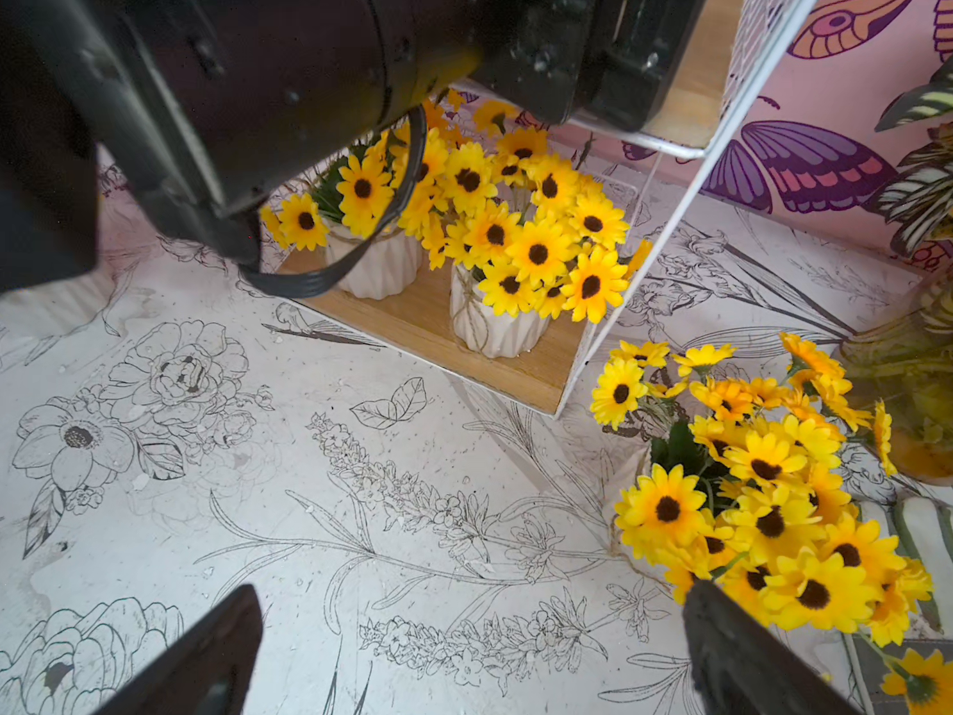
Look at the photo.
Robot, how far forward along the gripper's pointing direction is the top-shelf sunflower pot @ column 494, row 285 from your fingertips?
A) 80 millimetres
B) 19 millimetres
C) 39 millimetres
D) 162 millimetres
D) 162 millimetres
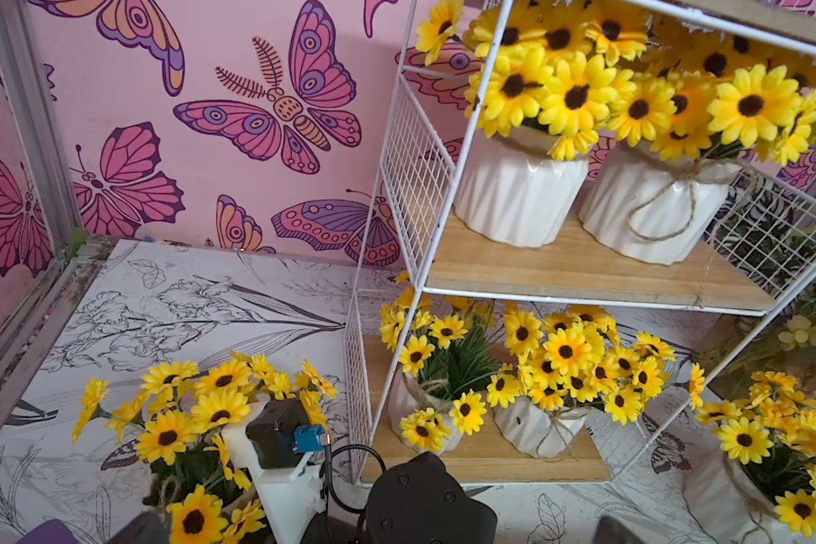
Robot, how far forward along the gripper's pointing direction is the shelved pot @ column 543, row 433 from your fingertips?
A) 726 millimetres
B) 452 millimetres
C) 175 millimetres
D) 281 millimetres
D) 281 millimetres
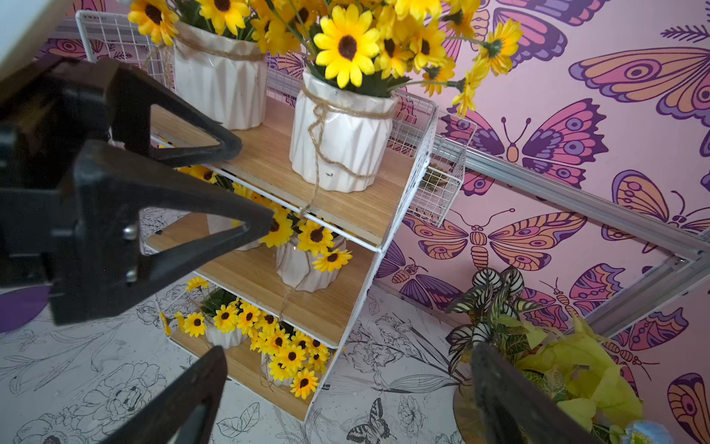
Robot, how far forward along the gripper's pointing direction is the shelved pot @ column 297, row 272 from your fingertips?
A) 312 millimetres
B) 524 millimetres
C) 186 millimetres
C) 186 millimetres
